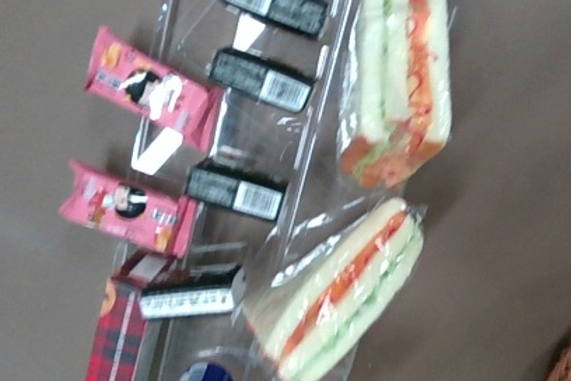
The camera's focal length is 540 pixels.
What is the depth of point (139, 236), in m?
0.491
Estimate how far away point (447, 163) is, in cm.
54.4
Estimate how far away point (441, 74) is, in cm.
30.5
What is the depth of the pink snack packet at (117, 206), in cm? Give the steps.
Real size ≈ 11.0 cm
Opposite edges: (73, 192), (191, 230)
Size in pixels = sqrt((191 - 73)^2 + (230 - 192)^2) = 124 px
Distance = focal length * real size / size in pixels = 540 * 11.0 / 124 = 47.9 cm
